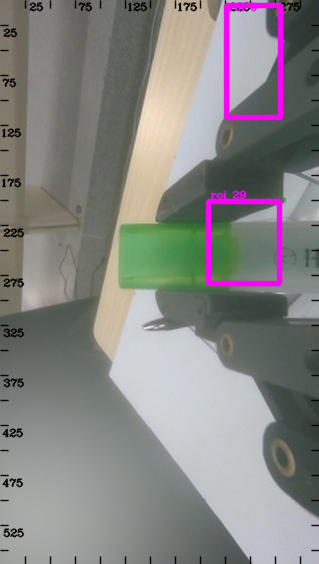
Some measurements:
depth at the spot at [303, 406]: 6 cm
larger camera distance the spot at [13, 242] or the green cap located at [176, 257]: The spot at [13, 242]
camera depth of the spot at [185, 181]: 8 cm
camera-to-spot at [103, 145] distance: 150 cm
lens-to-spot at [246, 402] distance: 33 cm
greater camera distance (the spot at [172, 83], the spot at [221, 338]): The spot at [172, 83]
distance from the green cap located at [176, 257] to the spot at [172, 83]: 34 cm
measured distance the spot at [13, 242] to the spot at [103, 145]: 70 cm
